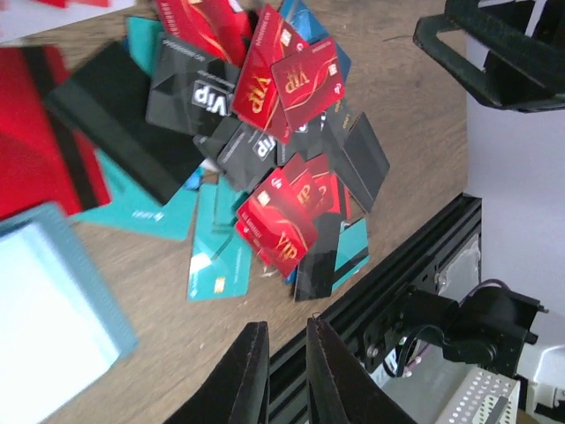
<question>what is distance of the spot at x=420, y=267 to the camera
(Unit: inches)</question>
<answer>It's 19.5 inches away.</answer>
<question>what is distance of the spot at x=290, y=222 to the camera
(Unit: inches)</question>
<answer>It's 11.9 inches away.</answer>
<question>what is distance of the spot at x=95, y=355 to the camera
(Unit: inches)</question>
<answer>It's 7.8 inches away.</answer>
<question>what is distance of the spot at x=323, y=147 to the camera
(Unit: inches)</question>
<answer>It's 12.7 inches away.</answer>
